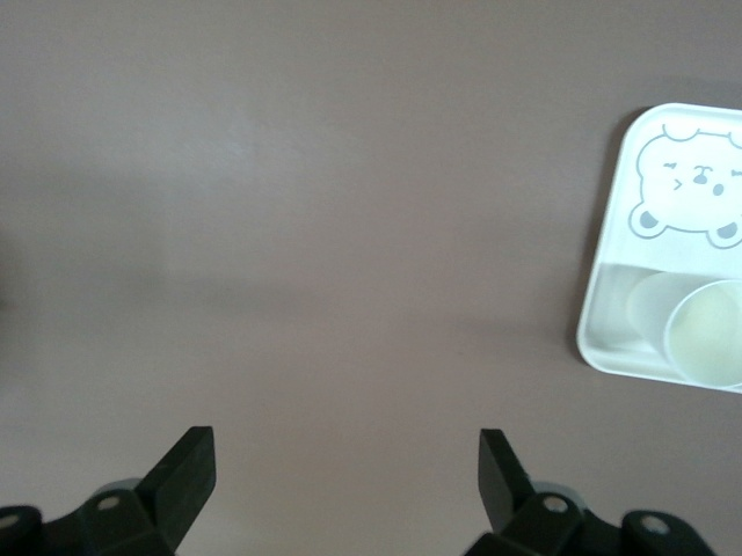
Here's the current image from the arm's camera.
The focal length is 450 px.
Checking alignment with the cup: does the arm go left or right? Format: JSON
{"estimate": "right"}
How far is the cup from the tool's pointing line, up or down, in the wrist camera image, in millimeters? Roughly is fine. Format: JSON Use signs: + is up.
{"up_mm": 30}
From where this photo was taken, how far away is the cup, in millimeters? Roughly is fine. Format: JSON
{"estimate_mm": 313}
